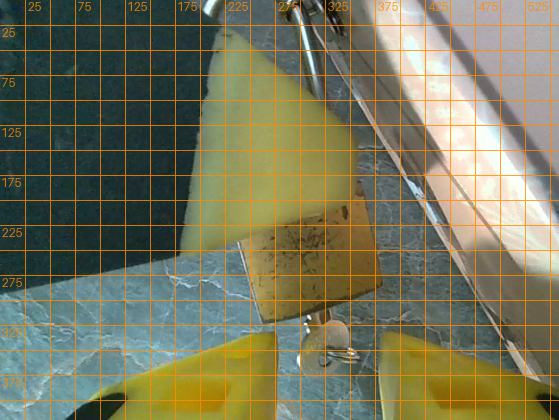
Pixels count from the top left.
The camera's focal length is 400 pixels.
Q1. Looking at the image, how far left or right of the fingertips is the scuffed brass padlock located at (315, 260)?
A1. 3 millimetres left

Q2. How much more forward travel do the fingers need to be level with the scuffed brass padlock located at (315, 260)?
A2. 5 millimetres

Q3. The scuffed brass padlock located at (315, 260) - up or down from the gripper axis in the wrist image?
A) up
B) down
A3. A

